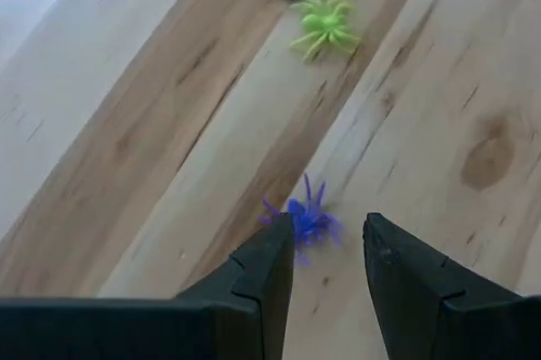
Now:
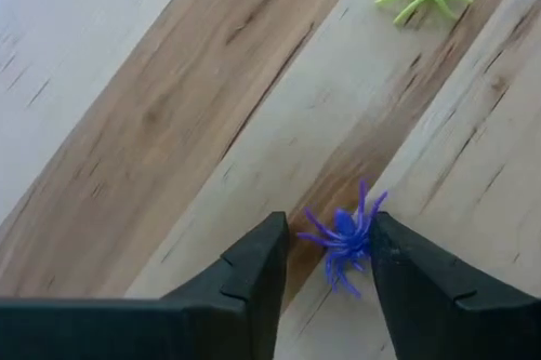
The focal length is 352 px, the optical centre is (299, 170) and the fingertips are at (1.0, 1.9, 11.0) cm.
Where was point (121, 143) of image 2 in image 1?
[99, 165]
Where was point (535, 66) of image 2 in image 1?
[414, 83]
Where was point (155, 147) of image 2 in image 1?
[125, 165]
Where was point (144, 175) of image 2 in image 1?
[117, 188]
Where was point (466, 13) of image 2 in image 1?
[358, 49]
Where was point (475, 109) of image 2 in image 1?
[372, 118]
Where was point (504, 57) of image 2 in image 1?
[390, 79]
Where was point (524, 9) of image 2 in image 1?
[402, 43]
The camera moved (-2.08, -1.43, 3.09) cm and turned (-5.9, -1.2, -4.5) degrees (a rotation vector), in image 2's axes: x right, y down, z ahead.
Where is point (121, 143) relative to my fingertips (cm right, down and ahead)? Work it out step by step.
Match in image 1: (99, 165)
Lens distortion: small
With the camera's turn undone = (99, 165) rotated by (5.9, 1.2, 4.5) degrees = (109, 113)
Disparity in y = 113 - 143 = -30 px
Pixels from centre = 113 - 170 = -57 px
Depth = (focal length * move down - pixels from centre * move ahead) / disparity = (352 * (-1.43) - (-57) * 3.09) / (-30) = (-503.36 - (-176.13)) / (-30) = -327.23 / (-30) = 10.9 cm
Right of the camera = (x - centre x) * depth / focal length = (121 - 299) * 10.9 / 352 = -5.5 cm
Down from the camera = (y - centre y) * depth / focal length = (143 - 170) * 10.9 / 352 = -0.8 cm
From the fingertips = (right, down, depth) - fingertips = (-5.5, -0.8, 10.9) - (1.0, 1.9, 11.0) = (-6.5, -2.7, -0.1) cm
Would closing now pinch that exact spot? no
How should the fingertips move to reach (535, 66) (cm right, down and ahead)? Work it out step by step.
Match in image 1: (414, 83)
Lens distortion: small
With the camera's turn undone = (414, 83) rotated by (5.9, 1.2, 4.5) degrees = (434, 53)
Disparity in x = 434 - 535 = -101 px
Pixels from centre = 434 - 299 = 135 px
Depth = (focal length * move right - pixels from centre * move ahead) / disparity = (352 * (-2.08) - 135 * 3.09) / (-101) = (-732.16 - 417.15) / (-101) = -1149.31 / (-101) = 11.4 cm
Right of the camera = (x - centre x) * depth / focal length = (535 - 299) * 11.4 / 352 = 7.6 cm
Down from the camera = (y - centre y) * depth / focal length = (66 - 170) * 11.4 / 352 = -3.4 cm
From the fingertips = (right, down, depth) - fingertips = (7.6, -3.4, 11.4) - (1.0, 1.9, 11.0) = (6.6, -5.3, 0.4) cm
Would closing now pinch that exact spot? no
